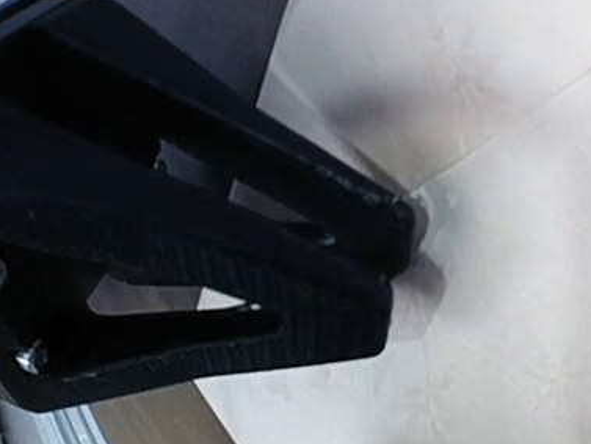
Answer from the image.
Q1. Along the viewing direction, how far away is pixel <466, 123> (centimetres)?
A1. Roughly 8.3 cm from the viewpoint.

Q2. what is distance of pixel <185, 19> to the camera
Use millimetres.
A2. About 158 mm.

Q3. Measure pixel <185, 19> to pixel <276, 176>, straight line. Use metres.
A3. That's roughly 0.095 m.

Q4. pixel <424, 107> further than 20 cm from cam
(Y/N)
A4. N

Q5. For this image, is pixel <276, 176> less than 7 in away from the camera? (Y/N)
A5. Y

